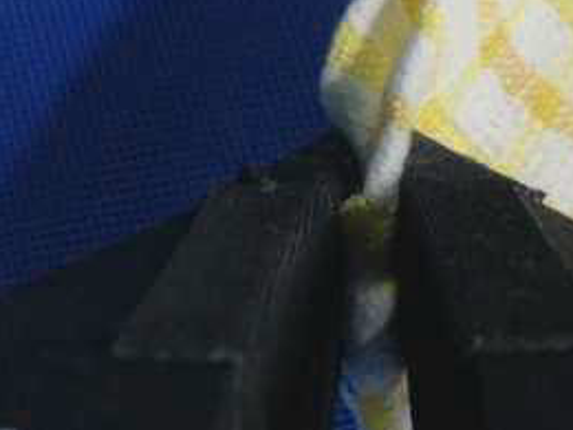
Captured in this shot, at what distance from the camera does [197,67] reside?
0.657ft

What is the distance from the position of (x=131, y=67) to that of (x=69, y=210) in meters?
0.022

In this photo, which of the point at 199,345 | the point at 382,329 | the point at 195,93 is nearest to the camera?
the point at 199,345

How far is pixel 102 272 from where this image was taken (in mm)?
106

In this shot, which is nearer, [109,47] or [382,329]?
[382,329]

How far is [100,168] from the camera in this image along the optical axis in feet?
0.650

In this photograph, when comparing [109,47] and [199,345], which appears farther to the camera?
[109,47]

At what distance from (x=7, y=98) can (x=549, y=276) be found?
12.0 centimetres

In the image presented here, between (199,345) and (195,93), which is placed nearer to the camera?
(199,345)

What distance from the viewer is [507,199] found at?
4.74 inches

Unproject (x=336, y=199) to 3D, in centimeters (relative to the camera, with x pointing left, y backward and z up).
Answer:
(-0.5, -13.2, 0.1)

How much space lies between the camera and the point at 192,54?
0.201 m

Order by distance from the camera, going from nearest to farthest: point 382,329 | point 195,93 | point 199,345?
1. point 199,345
2. point 382,329
3. point 195,93

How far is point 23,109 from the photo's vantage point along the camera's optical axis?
7.90 inches

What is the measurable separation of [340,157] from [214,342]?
0.212 ft

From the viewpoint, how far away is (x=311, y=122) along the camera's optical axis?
198 millimetres

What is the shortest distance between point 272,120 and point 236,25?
15mm

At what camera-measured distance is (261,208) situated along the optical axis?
0.120 metres

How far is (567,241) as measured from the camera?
0.367 feet

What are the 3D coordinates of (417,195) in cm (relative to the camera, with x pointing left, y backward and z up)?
(-1.2, -12.4, 0.2)

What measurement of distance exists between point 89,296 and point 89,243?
98 mm

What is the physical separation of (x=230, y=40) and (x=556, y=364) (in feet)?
0.412

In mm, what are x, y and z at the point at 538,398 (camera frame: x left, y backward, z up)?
(-14, -79, -10)
